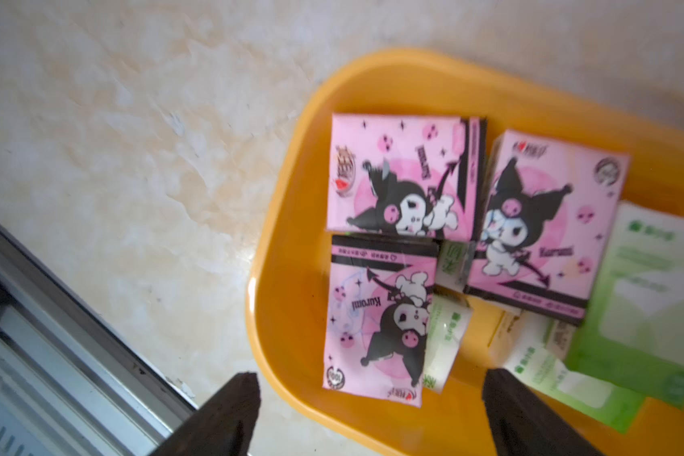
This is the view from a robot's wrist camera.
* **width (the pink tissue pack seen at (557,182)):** 5.3 cm
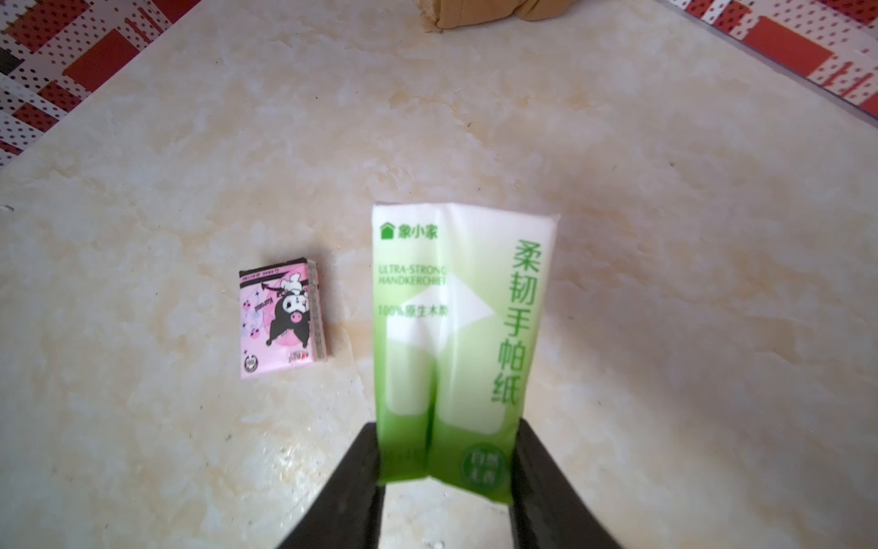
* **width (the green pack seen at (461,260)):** 4.6 cm
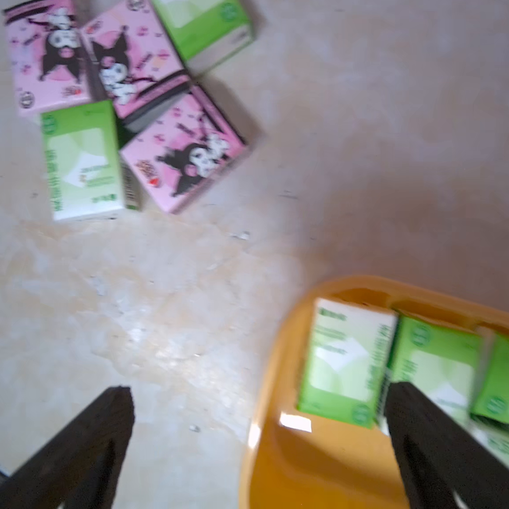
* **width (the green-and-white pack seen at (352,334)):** 4.7 cm
